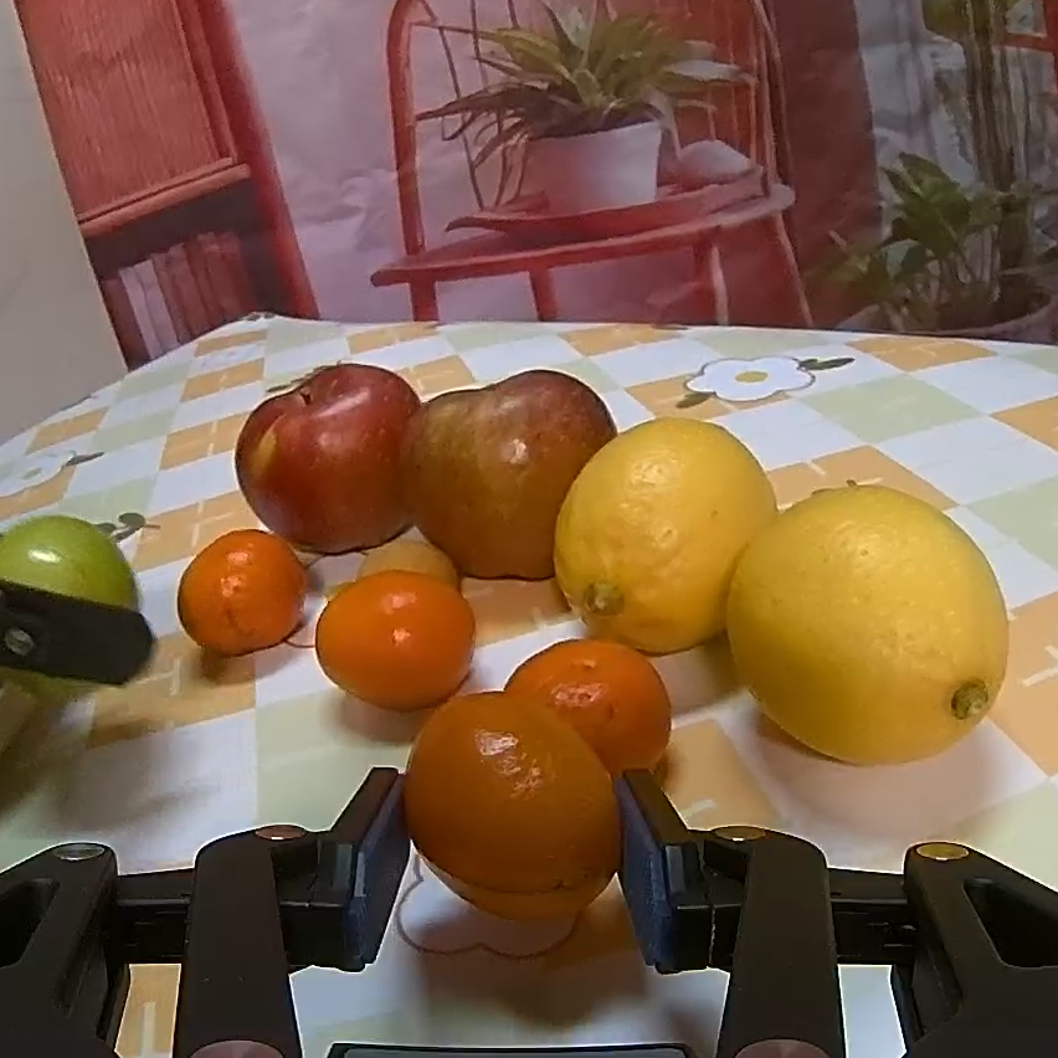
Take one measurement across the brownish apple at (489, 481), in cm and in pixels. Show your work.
Real size ~ 6.0 cm
Endpoints: (454, 561), (539, 370)
Size in the image = sqrt((539 - 454)**2 + (561 - 370)**2) = 209 px
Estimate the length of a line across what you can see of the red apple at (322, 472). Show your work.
Real size ~ 6.1 cm
Endpoints: (317, 550), (331, 367)
Size in the image = sqrt((331 - 317)**2 + (550 - 367)**2) = 184 px
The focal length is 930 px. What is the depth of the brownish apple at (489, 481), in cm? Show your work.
Distance from the camera = focal length * real size / size in the image = 930 * 6.0 / 209 = 26.7 cm
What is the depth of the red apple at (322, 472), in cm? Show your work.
Distance from the camera = focal length * real size / size in the image = 930 * 6.1 / 184 = 30.8 cm
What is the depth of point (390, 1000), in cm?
16.2
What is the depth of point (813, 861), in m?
0.09
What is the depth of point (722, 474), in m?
0.21
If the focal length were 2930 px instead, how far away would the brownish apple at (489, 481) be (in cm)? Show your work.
Distance from the camera = focal length * real size / size in the image = 2930 * 6.0 / 209 = 84.1 cm
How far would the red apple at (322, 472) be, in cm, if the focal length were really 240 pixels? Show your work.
Distance from the camera = focal length * real size / size in the image = 240 * 6.1 / 184 = 8.0 cm
